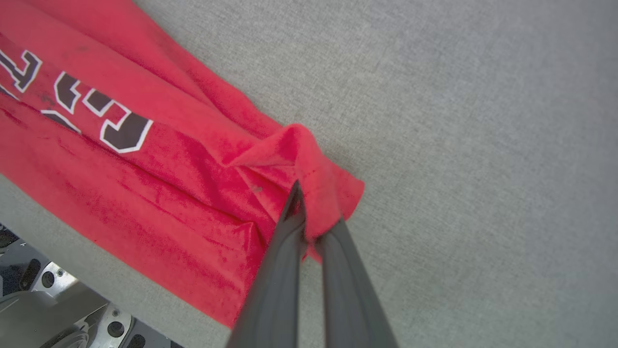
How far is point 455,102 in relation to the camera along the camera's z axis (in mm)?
168

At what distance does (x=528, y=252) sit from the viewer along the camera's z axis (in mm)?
167

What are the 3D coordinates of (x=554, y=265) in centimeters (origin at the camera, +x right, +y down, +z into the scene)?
(18.6, 7.1, 16.8)

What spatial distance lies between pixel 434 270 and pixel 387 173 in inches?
3.02

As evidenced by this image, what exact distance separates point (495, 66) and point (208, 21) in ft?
0.696

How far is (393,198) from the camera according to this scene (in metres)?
0.164

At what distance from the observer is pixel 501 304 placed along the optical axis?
16.6 cm

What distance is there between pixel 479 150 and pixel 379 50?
0.101 metres

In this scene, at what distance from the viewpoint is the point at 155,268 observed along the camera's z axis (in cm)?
16.5

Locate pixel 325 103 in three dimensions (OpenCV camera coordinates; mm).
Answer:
(13, -47, 164)

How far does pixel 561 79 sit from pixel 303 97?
203 millimetres

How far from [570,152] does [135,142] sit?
0.323 metres

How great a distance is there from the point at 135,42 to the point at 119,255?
0.152m

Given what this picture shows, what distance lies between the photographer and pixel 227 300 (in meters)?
0.163

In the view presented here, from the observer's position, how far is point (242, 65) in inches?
6.47

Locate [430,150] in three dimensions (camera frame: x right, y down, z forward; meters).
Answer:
(0.087, -0.015, 0.166)

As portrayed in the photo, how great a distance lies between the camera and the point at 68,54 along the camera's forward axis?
0.155 m

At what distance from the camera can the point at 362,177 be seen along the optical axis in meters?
0.164
